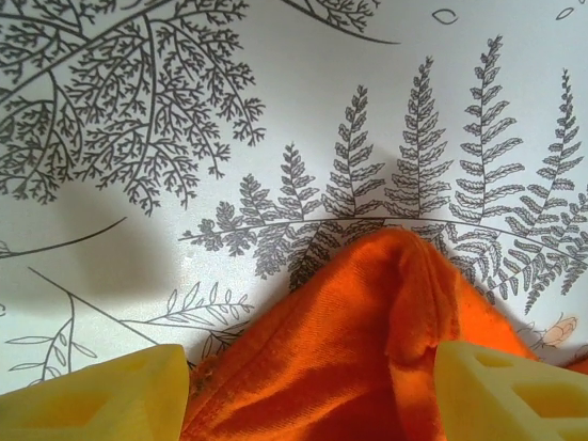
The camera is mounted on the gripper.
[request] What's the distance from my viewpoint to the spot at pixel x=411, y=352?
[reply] 105 millimetres
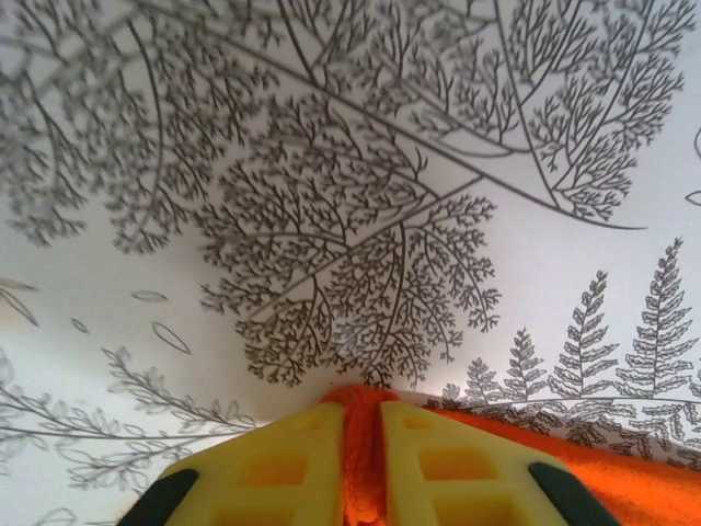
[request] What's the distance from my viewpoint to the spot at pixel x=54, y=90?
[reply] 65 millimetres
